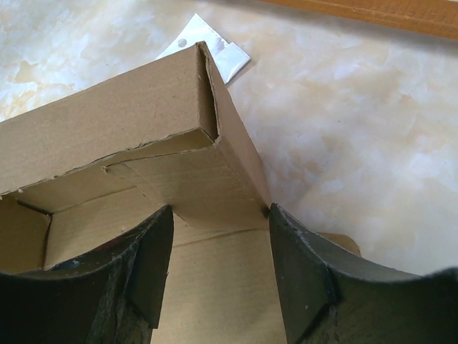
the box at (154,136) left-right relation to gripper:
Left
